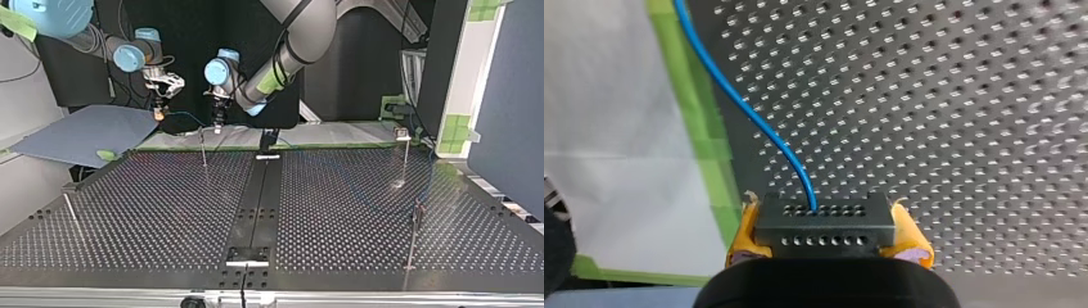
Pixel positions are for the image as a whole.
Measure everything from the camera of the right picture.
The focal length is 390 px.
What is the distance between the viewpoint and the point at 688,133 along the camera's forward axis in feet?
1.344

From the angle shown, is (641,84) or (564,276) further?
(564,276)

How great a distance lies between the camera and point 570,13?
0.369m

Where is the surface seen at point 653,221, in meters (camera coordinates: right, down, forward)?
(-0.215, 0.074, 0.508)

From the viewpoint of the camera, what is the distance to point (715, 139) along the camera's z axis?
406 millimetres

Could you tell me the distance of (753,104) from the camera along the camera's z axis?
0.373m

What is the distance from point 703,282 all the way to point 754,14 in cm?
39.7

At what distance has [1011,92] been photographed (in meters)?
0.315

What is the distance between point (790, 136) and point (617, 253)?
36.2 cm

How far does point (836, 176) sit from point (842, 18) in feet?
0.511

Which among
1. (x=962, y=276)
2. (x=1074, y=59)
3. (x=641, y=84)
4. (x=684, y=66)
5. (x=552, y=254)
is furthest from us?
(x=552, y=254)

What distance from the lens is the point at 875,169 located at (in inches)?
15.10

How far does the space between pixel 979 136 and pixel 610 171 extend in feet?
1.407

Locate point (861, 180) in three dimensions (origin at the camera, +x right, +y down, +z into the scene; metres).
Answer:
(0.045, 0.016, 0.394)

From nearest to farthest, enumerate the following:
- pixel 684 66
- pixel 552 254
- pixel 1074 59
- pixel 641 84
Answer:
pixel 1074 59
pixel 684 66
pixel 641 84
pixel 552 254

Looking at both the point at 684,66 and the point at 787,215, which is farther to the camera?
the point at 684,66

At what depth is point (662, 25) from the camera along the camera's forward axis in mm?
349

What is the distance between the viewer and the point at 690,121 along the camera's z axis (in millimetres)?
400

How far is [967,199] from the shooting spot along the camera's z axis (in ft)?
1.242

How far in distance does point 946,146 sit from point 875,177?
0.245 feet

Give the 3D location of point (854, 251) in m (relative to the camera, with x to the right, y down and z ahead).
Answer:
(0.011, 0.025, 0.113)

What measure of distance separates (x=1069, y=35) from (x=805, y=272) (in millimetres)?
301

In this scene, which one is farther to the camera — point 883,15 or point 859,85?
point 859,85
